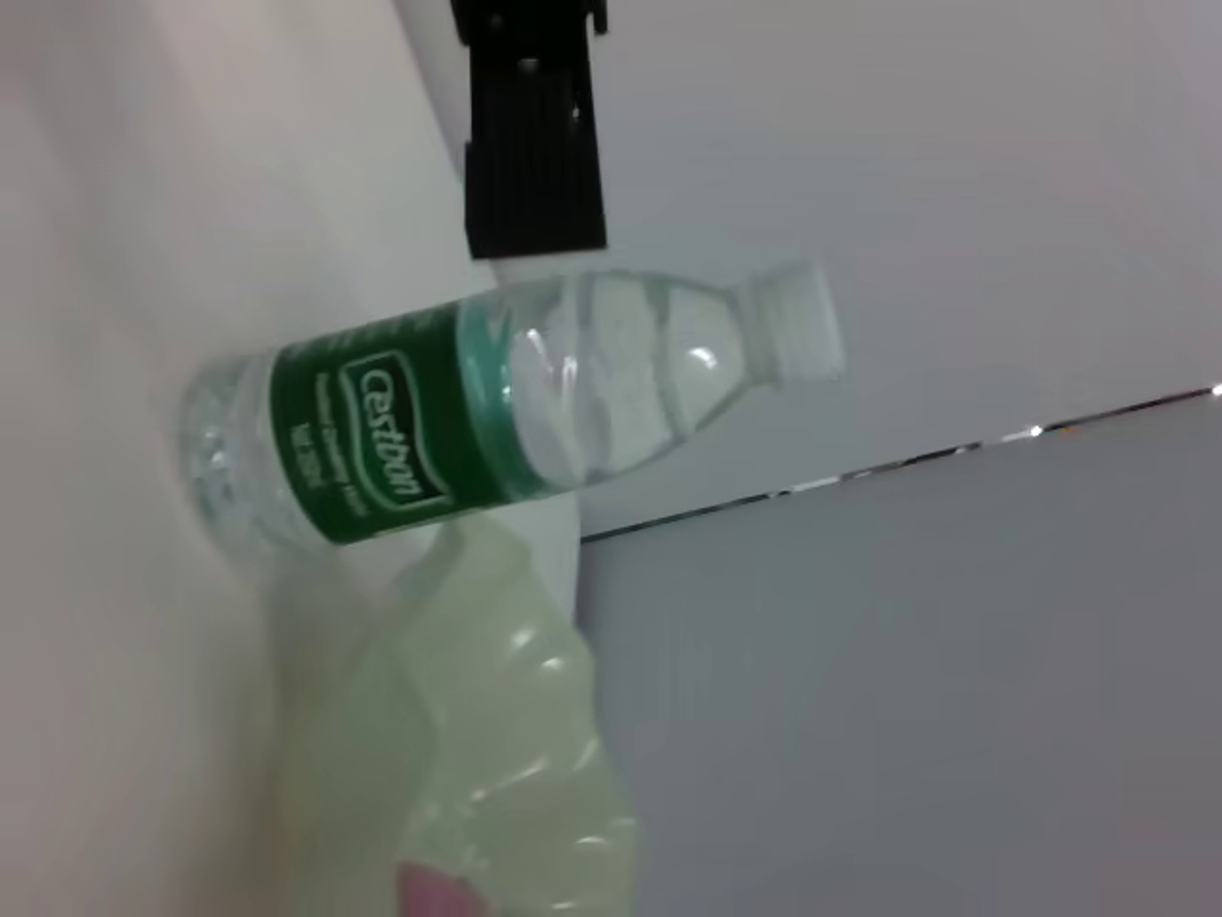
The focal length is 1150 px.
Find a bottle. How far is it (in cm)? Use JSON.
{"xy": [527, 390], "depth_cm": 29.7}
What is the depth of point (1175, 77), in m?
0.68
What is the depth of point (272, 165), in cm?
43.2
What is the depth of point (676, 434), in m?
0.32
